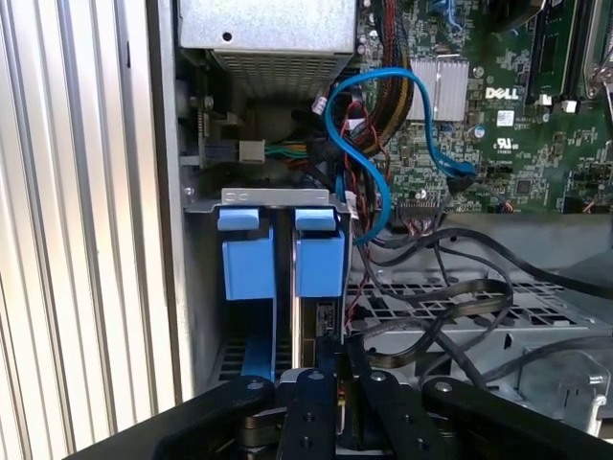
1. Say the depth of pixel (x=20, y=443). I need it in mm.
around 339 mm
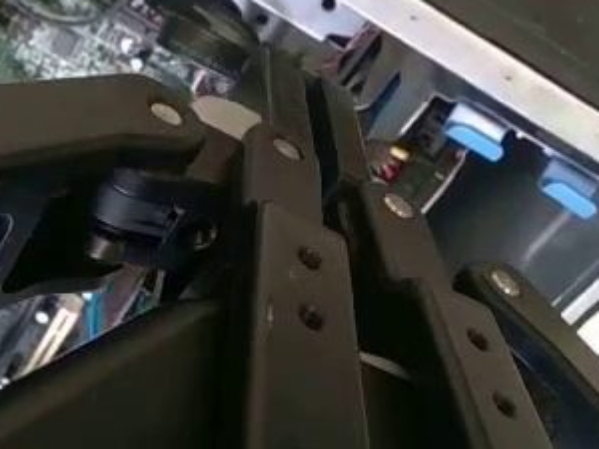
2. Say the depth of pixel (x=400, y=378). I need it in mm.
around 97 mm
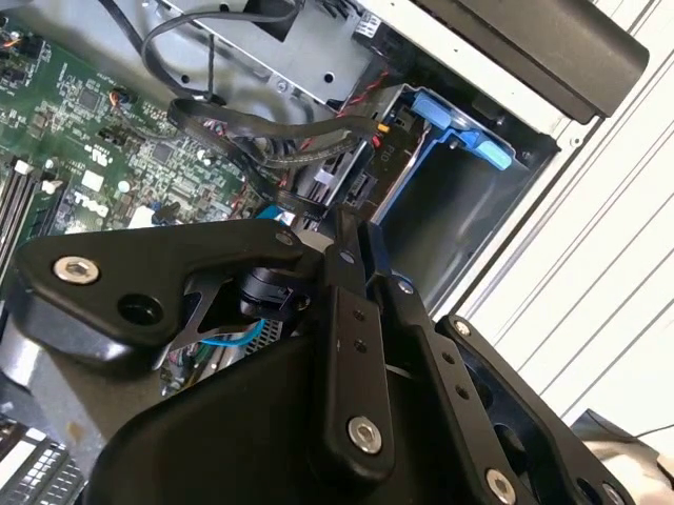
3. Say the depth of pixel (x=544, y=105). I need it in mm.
around 161 mm
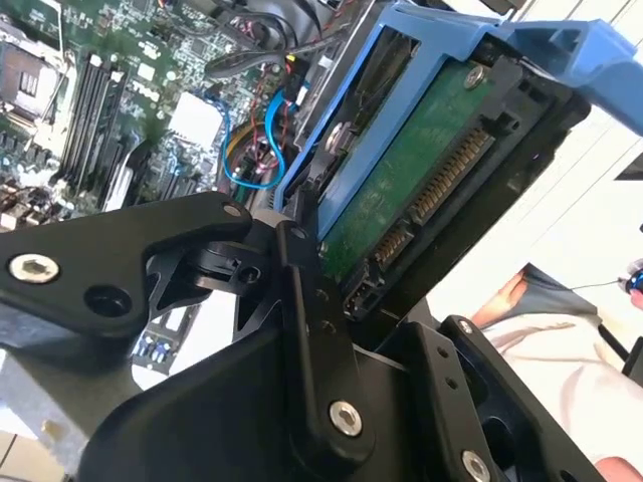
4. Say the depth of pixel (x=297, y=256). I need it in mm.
around 106 mm
